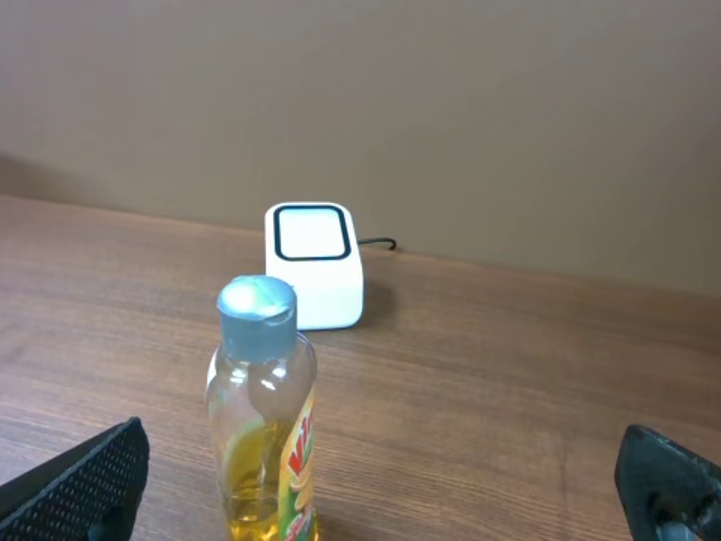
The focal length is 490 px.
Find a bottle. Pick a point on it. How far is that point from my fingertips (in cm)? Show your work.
Where the fingertips would meet: at (381, 448), depth ≈ 9.5 cm
Bottle: at (265, 362), depth ≈ 19.4 cm
Ahead = object depth − fingertip depth = 19.4 − 9.5 = 9.9 cm
Right of the fingertips ≈ -4.7 cm
Down from the fingertips ≈ 0.3 cm
Total distance = √(ahead² + right² + down²) = √(9.9² + (-4.7)² + 0.3²) = 11.0 cm
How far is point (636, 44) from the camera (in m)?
0.494
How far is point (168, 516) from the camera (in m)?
0.279
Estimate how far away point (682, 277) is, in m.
0.584
